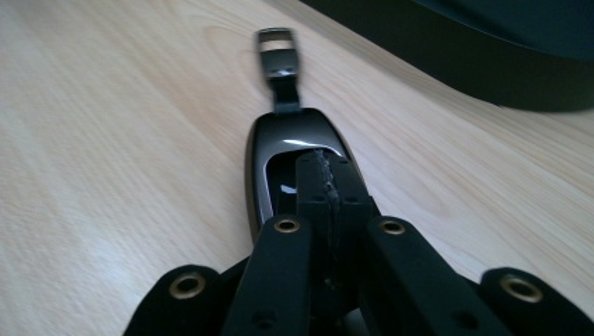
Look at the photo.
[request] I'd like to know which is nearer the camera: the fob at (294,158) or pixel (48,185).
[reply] the fob at (294,158)
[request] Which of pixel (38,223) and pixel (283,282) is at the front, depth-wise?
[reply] pixel (283,282)
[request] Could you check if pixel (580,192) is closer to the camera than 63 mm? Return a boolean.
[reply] false
